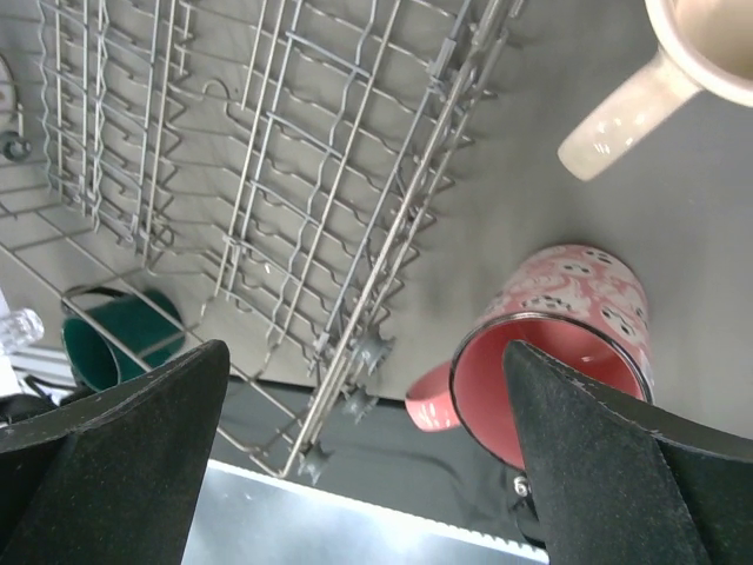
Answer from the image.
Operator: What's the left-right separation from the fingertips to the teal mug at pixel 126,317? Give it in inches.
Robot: My estimate is 9.9 inches to the left.
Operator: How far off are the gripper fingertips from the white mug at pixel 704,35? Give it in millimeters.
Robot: Roughly 231 millimeters.
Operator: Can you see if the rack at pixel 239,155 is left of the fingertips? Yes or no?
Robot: yes
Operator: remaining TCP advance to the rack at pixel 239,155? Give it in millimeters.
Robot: 253 millimeters forward.
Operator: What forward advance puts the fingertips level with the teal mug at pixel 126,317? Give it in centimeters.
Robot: 19.6 centimeters forward.
